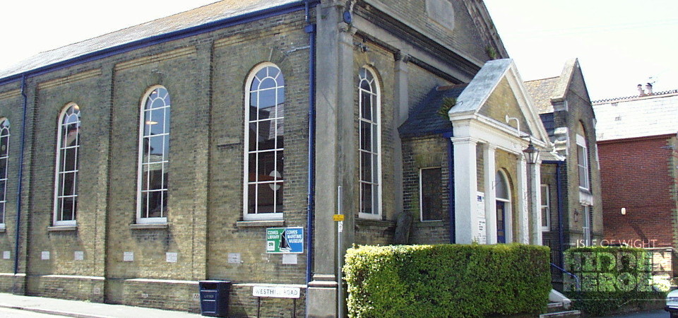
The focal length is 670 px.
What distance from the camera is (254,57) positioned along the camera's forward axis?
52.1 ft

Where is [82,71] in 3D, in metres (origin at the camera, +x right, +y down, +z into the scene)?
(-7.38, -2.54, 19.47)

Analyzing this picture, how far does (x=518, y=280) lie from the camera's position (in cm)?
1507

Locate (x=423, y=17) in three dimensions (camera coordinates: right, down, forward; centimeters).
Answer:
(229, -385, 1834)

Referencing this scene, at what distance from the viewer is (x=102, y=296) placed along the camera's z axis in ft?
58.6

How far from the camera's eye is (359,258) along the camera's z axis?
43.5 feet

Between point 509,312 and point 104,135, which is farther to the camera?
point 104,135

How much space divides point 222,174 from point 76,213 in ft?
18.9

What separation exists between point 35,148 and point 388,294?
13.3 metres

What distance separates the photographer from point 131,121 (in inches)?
717

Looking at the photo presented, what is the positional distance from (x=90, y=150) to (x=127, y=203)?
2331mm

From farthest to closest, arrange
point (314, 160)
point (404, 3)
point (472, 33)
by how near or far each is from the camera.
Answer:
point (472, 33), point (404, 3), point (314, 160)

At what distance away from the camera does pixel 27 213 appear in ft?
66.8

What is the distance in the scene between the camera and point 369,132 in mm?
16109

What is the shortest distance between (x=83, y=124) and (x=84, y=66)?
5.46 ft

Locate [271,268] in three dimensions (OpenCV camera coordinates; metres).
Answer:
(-1.49, 2.42, 14.95)

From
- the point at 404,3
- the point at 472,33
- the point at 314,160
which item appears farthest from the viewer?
the point at 472,33

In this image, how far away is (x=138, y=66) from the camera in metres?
18.2

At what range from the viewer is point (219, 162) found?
52.9ft

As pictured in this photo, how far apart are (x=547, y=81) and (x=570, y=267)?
784cm

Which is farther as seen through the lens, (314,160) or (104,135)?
(104,135)

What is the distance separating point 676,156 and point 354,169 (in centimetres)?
1805

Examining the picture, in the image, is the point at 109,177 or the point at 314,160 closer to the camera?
the point at 314,160
